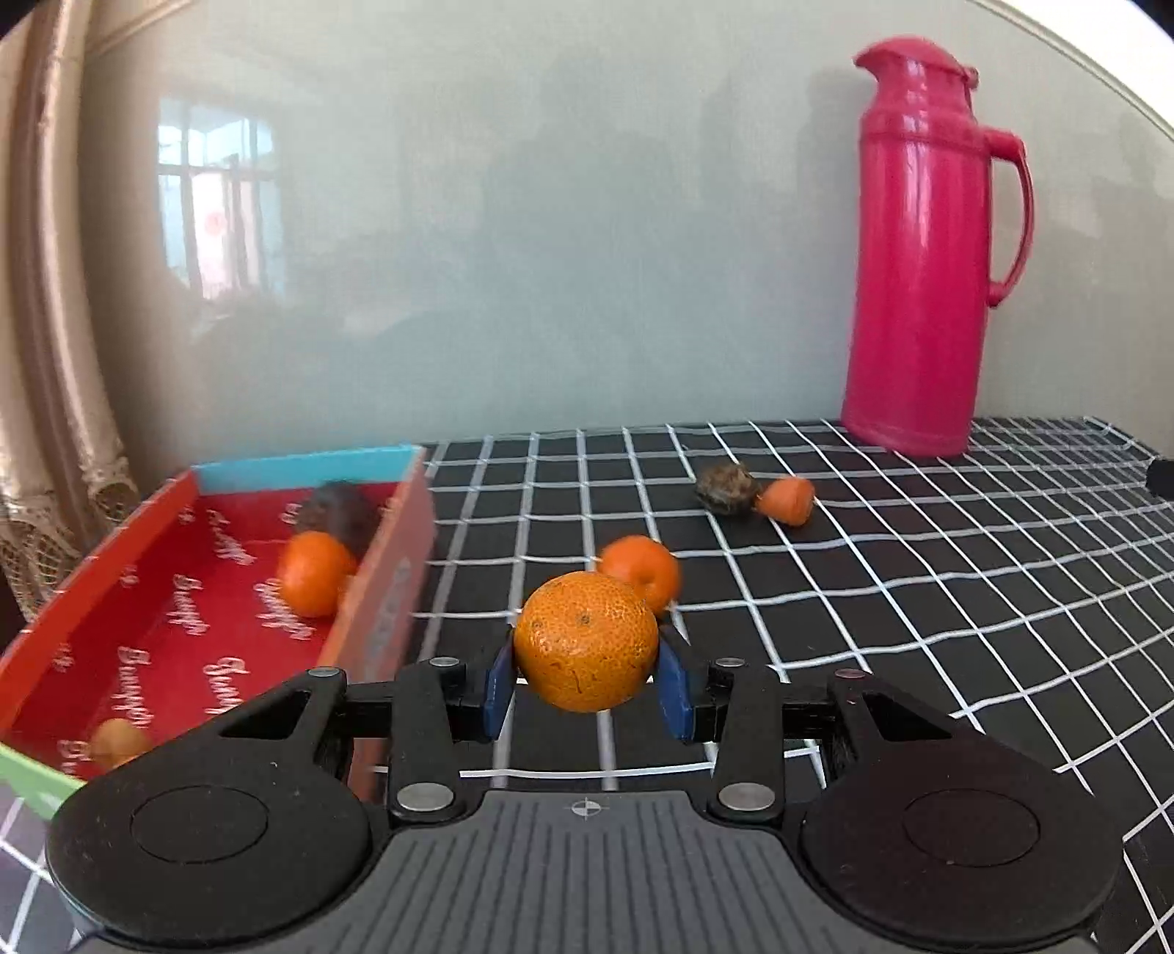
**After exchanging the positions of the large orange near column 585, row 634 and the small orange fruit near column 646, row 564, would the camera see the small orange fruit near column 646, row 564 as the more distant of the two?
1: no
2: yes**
1

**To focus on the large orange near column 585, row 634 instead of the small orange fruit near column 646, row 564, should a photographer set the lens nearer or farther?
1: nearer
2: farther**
1

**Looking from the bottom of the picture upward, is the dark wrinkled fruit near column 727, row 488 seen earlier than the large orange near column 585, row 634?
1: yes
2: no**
2

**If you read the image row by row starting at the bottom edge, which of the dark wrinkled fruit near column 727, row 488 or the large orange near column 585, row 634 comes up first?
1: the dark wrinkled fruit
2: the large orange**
2

